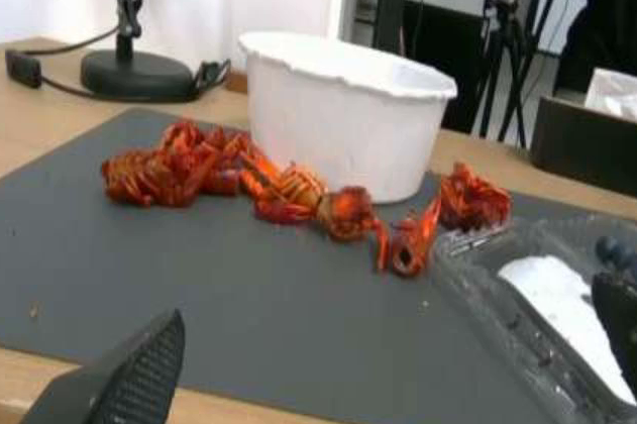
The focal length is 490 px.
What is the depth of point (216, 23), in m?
0.802
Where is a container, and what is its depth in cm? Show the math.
Position in the image: (352, 112)
Edge pixels: (248, 90), (433, 141)
Apparent span = √((433 − 248)² + (141 − 90)²) = 192 px
True span ≈ 18.5 cm
Depth = focal length × true span / apparent span = 490 × 18.5 / 192 = 47.2 cm
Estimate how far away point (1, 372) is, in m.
0.233
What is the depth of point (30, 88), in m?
0.600
